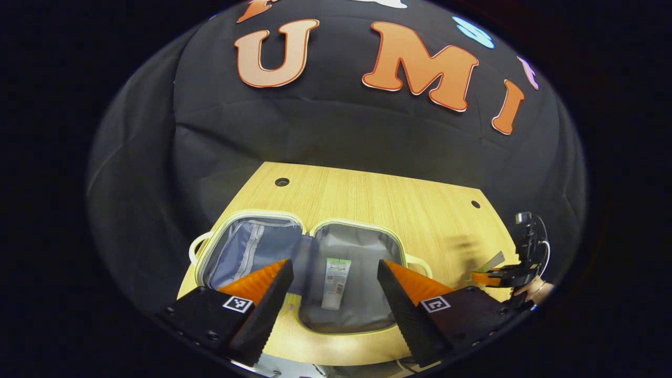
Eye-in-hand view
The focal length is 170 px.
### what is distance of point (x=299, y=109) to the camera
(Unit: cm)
52.3

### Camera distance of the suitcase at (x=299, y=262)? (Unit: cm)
31.5

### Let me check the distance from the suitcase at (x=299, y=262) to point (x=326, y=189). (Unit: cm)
38.0

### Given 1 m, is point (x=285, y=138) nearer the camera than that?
yes

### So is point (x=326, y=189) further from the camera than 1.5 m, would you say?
no

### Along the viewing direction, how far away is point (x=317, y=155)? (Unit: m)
0.687

